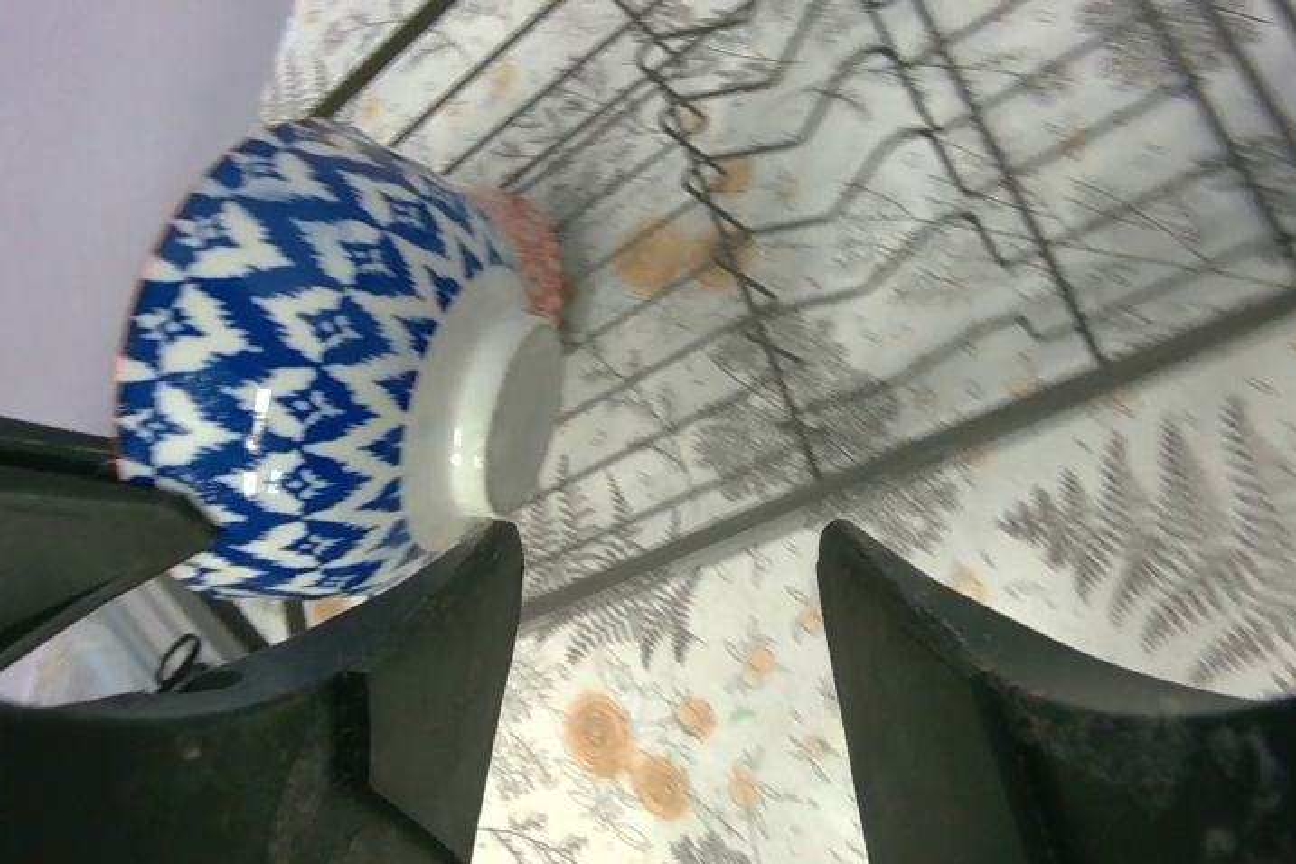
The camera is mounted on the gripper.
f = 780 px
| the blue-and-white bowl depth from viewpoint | 14 cm |
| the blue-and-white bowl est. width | 9 cm |
